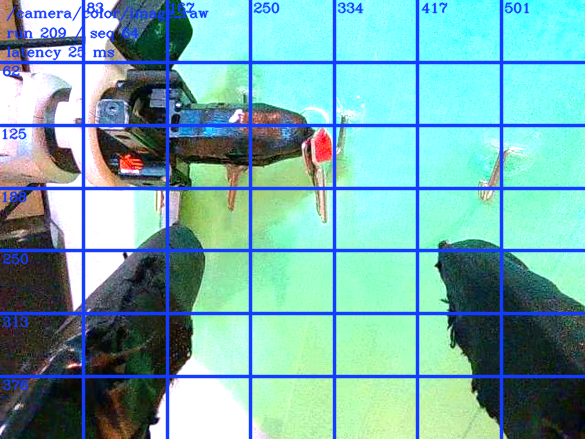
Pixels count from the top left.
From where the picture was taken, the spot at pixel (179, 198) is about 344 mm away.
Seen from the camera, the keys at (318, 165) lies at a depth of 186 mm.
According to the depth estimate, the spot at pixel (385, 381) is 235 mm from the camera.
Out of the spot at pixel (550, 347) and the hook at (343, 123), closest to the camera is the spot at pixel (550, 347).
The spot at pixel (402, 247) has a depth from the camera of 208 mm.
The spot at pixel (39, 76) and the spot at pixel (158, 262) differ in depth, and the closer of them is the spot at pixel (158, 262).
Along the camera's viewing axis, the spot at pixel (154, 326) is 68 mm out.
